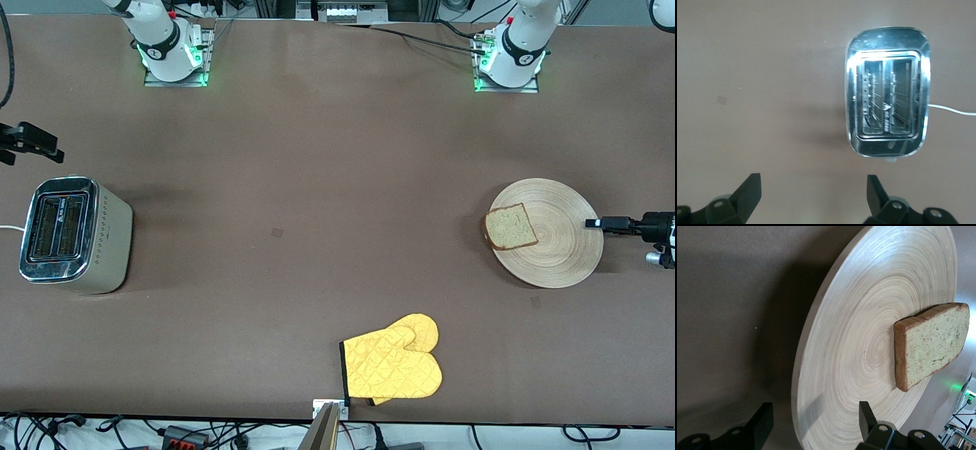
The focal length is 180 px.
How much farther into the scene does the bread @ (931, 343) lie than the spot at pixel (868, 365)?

3.6cm.

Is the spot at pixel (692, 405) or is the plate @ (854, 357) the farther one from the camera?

The plate @ (854, 357).

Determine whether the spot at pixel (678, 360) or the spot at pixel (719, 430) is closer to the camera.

The spot at pixel (678, 360).

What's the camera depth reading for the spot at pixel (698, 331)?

10.8cm.

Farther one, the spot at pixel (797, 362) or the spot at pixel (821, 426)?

The spot at pixel (821, 426).

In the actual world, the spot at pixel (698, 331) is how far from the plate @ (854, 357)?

14.7cm.

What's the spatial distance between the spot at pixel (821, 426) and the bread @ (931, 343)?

20.2cm.

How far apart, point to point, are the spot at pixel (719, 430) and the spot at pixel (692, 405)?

3.3cm.

